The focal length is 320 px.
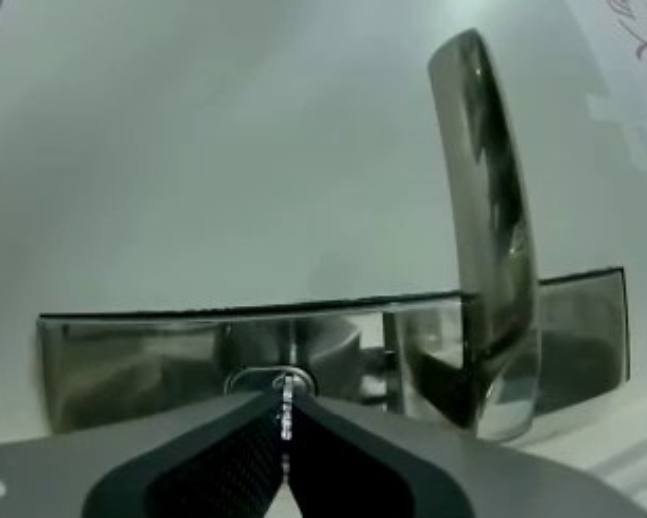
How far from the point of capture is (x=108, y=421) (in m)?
0.133

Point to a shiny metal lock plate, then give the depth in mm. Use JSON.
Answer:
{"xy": [138, 364], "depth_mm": 135}

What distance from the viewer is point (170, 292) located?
0.487 feet

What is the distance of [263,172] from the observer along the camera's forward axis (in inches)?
6.16

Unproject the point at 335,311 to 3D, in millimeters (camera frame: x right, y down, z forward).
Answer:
(5, 25, 147)

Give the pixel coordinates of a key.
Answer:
(288, 396)

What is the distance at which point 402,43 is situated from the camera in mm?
167

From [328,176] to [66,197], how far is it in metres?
0.150

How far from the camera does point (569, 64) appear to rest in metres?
0.173

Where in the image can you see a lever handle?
(485, 233)

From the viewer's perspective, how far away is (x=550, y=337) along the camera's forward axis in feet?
0.498

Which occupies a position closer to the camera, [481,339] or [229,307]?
[481,339]

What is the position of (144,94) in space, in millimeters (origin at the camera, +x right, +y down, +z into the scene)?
(-104, -96, 156)

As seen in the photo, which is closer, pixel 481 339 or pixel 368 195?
pixel 481 339

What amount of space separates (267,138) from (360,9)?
0.108 metres

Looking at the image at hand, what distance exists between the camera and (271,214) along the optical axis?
0.155m

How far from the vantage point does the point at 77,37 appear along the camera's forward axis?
0.515 ft

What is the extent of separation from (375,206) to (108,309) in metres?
0.148

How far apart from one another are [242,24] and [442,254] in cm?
17.9

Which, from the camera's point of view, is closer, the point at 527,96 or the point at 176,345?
the point at 176,345
